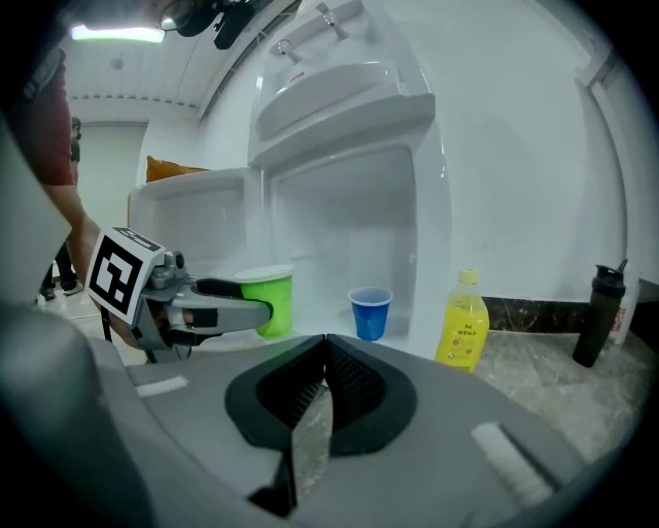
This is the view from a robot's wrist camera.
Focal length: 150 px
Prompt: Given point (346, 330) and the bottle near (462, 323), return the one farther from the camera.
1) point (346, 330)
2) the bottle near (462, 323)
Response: 1)

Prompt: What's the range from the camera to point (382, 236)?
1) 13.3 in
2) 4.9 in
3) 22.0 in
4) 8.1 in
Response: 1)

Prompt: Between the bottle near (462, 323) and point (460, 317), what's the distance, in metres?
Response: 0.010 m

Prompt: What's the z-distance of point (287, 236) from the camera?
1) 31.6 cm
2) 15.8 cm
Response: 1)

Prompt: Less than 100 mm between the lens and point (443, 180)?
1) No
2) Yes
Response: 1)

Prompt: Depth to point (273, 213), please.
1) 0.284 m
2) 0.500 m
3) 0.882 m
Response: 1)

